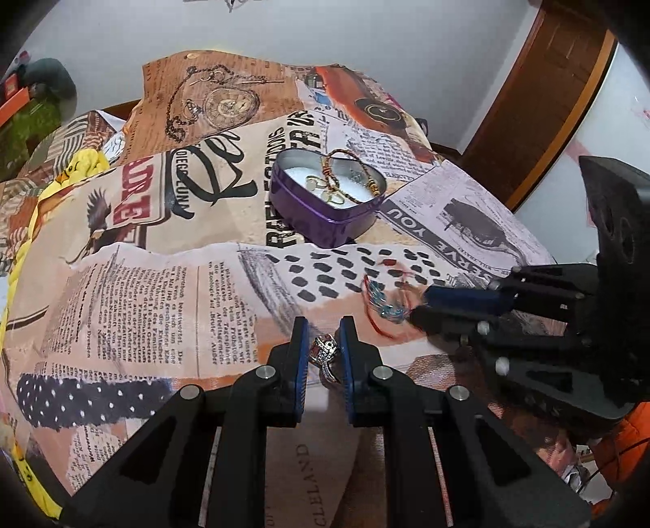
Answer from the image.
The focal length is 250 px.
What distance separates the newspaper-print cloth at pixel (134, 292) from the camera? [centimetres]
12.2 cm

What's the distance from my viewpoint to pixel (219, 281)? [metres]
0.147 m

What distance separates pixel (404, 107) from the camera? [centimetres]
150.4 cm

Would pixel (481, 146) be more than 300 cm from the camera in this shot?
no

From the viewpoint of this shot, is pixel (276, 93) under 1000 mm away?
yes

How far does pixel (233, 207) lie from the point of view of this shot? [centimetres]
20.3 cm

